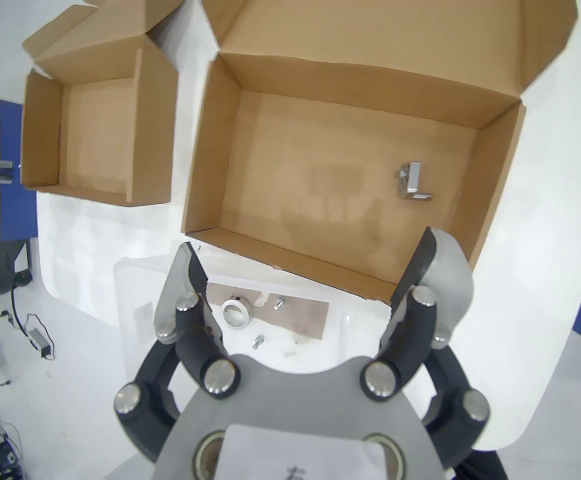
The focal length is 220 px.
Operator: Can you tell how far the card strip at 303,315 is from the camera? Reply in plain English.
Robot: From where the picture was taken, the card strip at 303,315 is about 31.5 cm away.
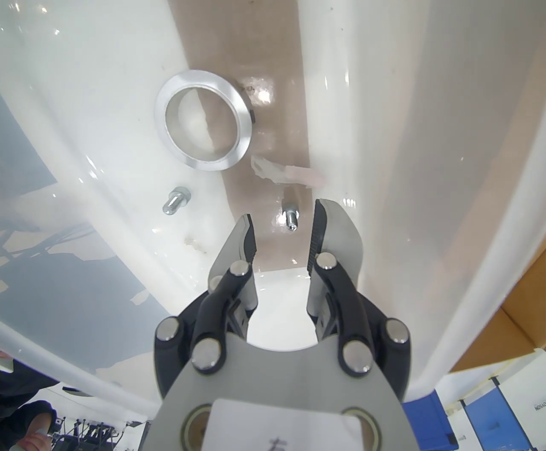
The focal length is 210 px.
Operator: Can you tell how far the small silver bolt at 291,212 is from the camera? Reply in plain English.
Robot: From where the picture was taken, the small silver bolt at 291,212 is about 15.0 cm away.
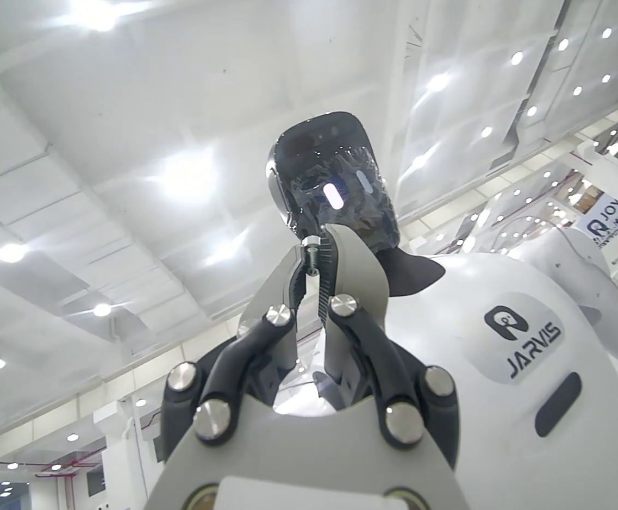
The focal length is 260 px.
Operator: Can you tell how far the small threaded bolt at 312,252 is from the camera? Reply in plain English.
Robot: From where the picture was taken, the small threaded bolt at 312,252 is about 12.6 cm away.
